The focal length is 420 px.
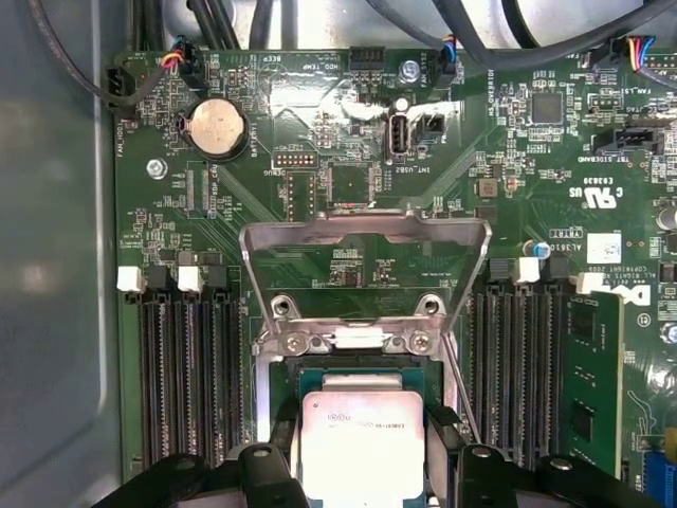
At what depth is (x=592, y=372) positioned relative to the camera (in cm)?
13.9

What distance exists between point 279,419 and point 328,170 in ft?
0.297

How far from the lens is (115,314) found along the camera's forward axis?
15.7cm

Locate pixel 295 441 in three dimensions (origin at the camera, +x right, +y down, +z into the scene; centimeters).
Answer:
(-1.3, 5.8, 13.3)

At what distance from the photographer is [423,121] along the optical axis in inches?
5.87

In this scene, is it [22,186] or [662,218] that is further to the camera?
[662,218]

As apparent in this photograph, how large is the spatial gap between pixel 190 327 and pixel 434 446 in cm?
9.5

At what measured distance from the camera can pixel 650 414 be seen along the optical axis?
0.530ft

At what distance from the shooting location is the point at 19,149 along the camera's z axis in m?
0.113

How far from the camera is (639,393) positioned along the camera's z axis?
0.529 feet

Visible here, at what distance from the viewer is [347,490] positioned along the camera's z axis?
148 millimetres

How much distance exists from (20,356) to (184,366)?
0.179 feet

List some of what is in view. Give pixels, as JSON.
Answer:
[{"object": "raised load plate", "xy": [361, 221]}]

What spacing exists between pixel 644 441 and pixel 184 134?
0.692ft

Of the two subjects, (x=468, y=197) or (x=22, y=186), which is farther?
(x=468, y=197)

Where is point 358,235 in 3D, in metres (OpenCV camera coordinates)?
(0.008, -0.009, 0.159)

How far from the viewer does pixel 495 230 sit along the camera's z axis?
0.159 meters
